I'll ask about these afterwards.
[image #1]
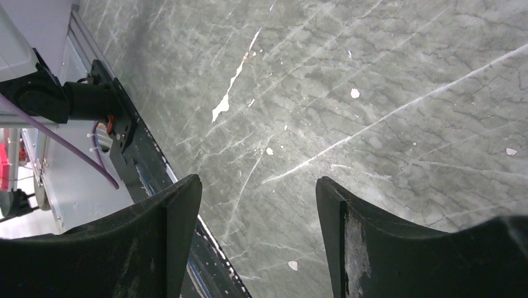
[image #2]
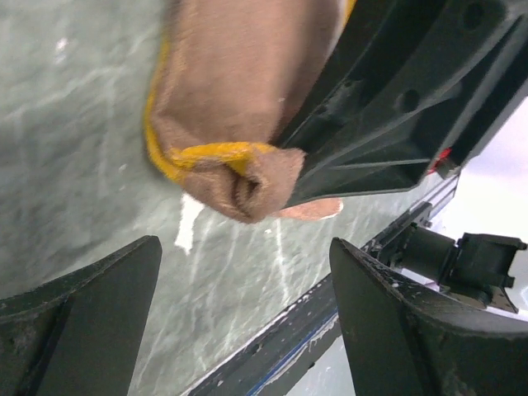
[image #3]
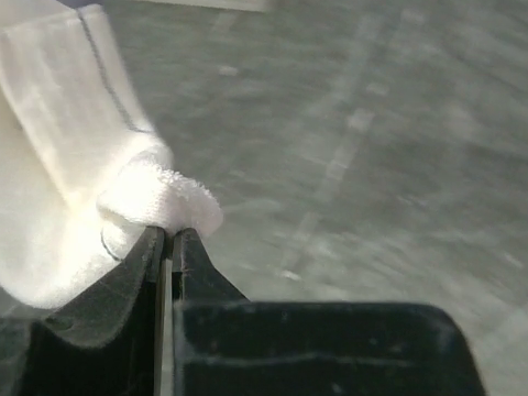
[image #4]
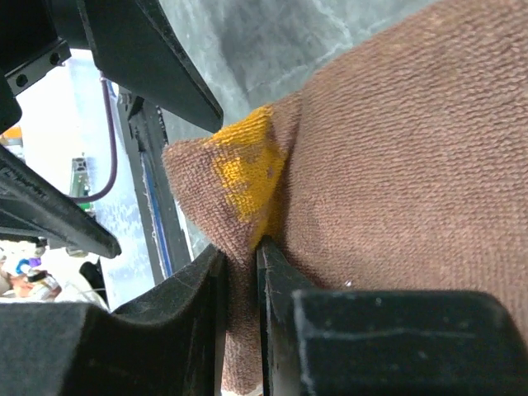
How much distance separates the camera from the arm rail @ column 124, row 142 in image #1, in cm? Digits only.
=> 44
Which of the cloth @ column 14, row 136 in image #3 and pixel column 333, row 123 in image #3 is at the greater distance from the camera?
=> pixel column 333, row 123 in image #3
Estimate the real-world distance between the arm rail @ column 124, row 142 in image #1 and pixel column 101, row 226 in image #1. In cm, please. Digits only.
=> 41
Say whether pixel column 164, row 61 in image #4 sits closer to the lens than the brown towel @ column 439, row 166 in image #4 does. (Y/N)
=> N.
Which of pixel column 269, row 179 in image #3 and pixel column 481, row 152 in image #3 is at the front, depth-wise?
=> pixel column 481, row 152 in image #3
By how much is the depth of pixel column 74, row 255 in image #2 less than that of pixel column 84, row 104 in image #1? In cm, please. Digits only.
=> 28
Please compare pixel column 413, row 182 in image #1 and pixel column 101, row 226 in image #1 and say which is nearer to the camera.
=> pixel column 101, row 226 in image #1
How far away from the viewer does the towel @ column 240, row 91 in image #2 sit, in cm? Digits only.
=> 16
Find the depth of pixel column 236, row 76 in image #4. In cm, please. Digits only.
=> 19
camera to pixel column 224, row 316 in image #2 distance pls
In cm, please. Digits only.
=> 24
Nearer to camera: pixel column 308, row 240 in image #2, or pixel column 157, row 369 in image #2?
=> pixel column 157, row 369 in image #2
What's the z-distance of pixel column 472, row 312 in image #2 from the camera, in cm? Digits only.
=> 7
